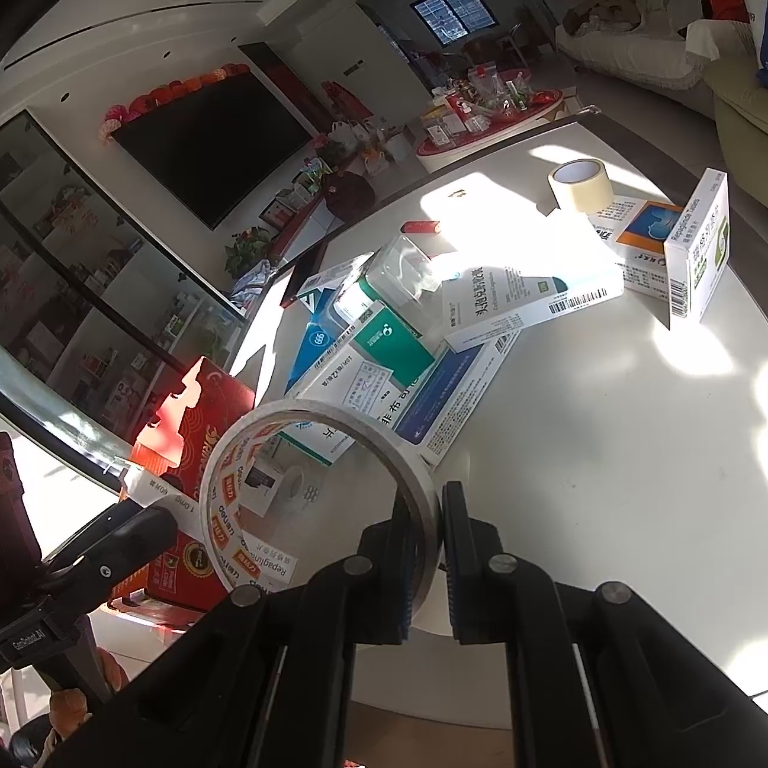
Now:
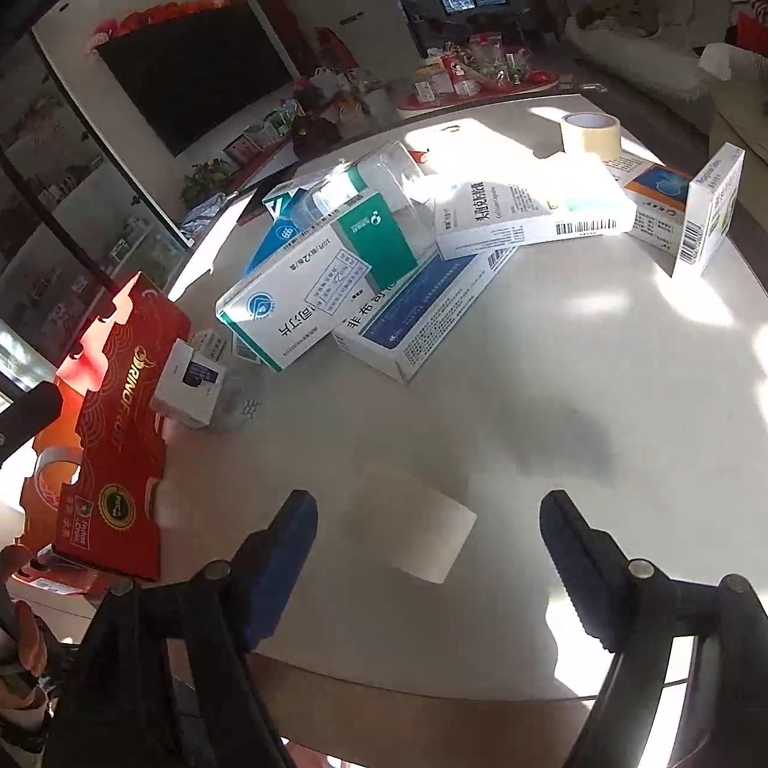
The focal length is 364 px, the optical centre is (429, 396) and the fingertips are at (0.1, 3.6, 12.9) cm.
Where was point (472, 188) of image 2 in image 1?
[473, 275]
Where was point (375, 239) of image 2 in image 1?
[390, 348]
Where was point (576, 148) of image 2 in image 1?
[568, 206]
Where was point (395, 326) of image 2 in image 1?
[419, 423]
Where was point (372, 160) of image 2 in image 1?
[377, 267]
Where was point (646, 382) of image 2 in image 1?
[642, 448]
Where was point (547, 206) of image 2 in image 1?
[538, 290]
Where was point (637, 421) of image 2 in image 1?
[632, 487]
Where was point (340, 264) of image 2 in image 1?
[364, 374]
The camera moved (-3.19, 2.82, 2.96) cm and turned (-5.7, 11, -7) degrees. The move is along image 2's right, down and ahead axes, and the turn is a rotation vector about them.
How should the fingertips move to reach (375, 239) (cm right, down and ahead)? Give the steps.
Match in image 1: (390, 348)
Lens distortion: too large to triangulate
Estimated depth ≈ 18.5 cm
Right of the camera ≈ -3.0 cm
Down from the camera ≈ -8.6 cm
Offset = (right, down, depth) - fingertips = (-3.0, -8.6, 18.5) - (0.1, 3.6, 12.9) = (-3.1, -12.2, 5.6) cm
Would the fingertips close on that exact spot? no
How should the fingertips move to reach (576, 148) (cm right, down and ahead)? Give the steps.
Match in image 1: (568, 206)
Lens distortion: too large to triangulate
Estimated depth ≈ 21.7 cm
Right of the camera ≈ 11.4 cm
Down from the camera ≈ -19.2 cm
Offset = (right, down, depth) - fingertips = (11.4, -19.2, 21.7) - (0.1, 3.6, 12.9) = (11.3, -22.8, 8.8) cm
Would the fingertips close on that exact spot? no
